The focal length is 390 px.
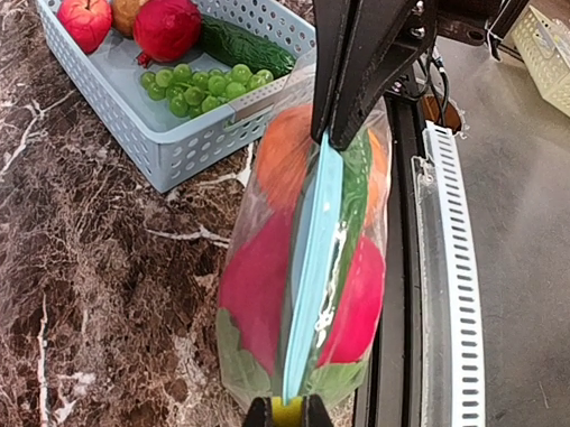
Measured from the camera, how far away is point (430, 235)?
35.3cm

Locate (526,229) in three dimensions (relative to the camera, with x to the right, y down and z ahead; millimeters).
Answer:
(288, 20, 397)

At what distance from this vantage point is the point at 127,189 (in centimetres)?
30.5

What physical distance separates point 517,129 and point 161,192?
510 millimetres

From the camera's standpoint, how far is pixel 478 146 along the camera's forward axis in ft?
1.473

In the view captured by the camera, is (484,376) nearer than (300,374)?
No

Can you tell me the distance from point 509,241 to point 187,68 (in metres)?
0.386

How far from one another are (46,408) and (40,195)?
0.173 metres

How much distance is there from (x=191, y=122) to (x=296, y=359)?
0.635 feet

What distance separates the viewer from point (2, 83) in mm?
327

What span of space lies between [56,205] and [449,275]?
0.353 metres

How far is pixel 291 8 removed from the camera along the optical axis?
0.518 metres

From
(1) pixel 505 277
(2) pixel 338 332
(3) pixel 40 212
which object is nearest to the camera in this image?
(2) pixel 338 332

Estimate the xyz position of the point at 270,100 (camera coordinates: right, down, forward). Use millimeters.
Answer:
(-11, -88, 292)

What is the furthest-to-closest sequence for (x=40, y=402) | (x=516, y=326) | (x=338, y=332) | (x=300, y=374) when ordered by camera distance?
(x=516, y=326) > (x=40, y=402) > (x=338, y=332) > (x=300, y=374)

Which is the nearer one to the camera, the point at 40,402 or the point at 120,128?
the point at 40,402

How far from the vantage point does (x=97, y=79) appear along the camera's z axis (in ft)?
0.830

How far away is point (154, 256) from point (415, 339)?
22.0cm

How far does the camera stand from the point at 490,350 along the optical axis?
305mm

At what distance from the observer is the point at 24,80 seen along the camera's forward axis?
33.7 centimetres

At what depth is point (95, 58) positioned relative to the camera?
1.213 ft

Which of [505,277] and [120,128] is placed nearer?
[120,128]

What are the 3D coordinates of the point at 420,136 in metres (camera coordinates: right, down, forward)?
(0.159, -0.090, 0.428)
